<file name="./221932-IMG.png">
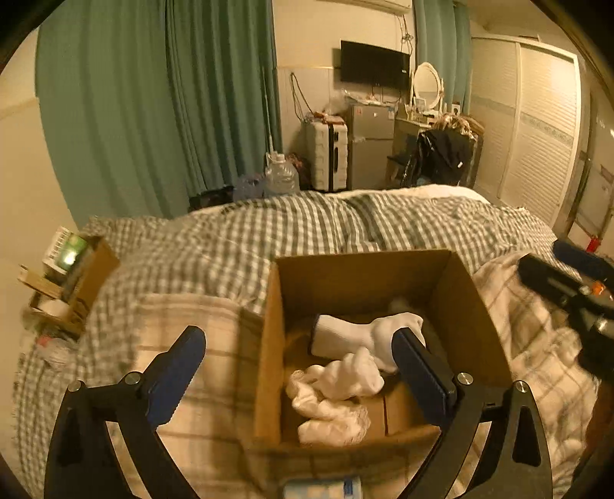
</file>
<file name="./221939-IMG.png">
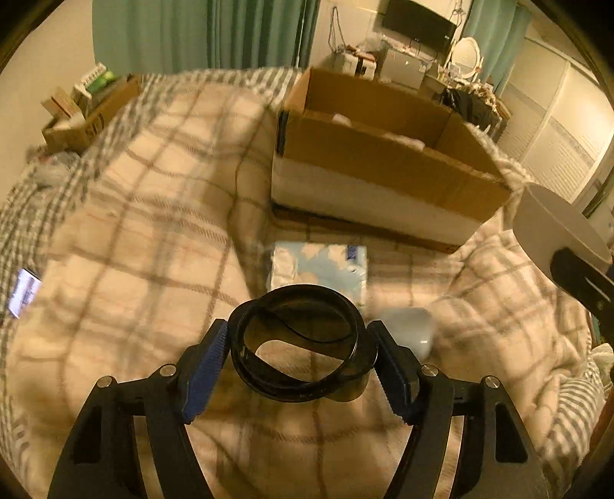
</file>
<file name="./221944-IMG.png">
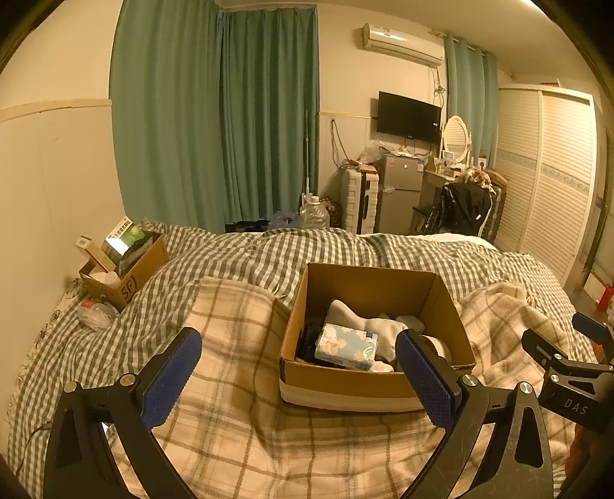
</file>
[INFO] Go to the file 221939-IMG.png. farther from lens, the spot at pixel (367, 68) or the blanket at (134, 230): the spot at pixel (367, 68)
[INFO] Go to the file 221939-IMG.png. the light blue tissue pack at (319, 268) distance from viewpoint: 0.17 meters
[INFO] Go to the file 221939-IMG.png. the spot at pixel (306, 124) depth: 0.14 meters
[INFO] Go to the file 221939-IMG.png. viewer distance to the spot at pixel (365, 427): 0.11 meters
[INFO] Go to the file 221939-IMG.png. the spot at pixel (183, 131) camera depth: 0.20 meters
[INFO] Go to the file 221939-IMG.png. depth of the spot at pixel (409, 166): 0.15 meters
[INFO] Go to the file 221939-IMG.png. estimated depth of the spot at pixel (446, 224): 0.19 meters
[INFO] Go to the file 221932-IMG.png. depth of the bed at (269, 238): 0.37 meters
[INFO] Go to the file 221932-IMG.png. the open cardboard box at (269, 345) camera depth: 0.19 meters
